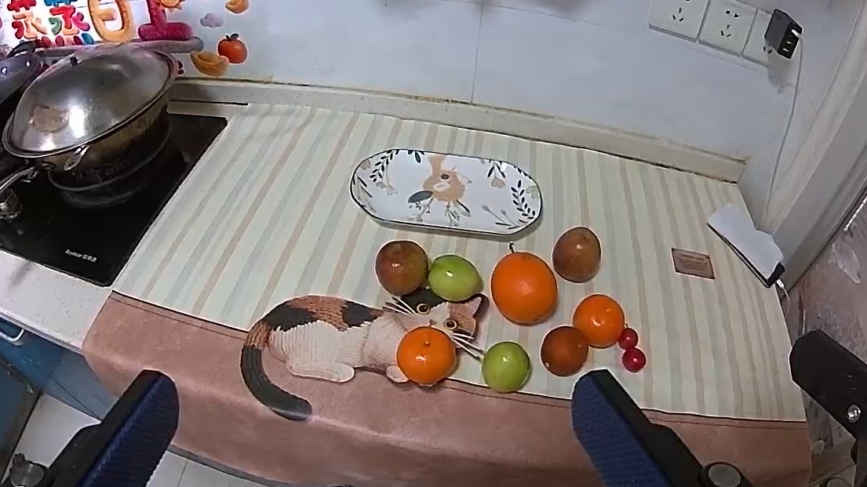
To drag the dark round fruit at pixel <564, 350> away from the brown fruit at pixel <402, 267>, should I pull it leftward in the picture?
no
Suppose the picture is drawn on a screen starting at its top row. Which shows up first, the brown fruit at pixel <402, 267> or the small orange at pixel <427, 356>?
the brown fruit
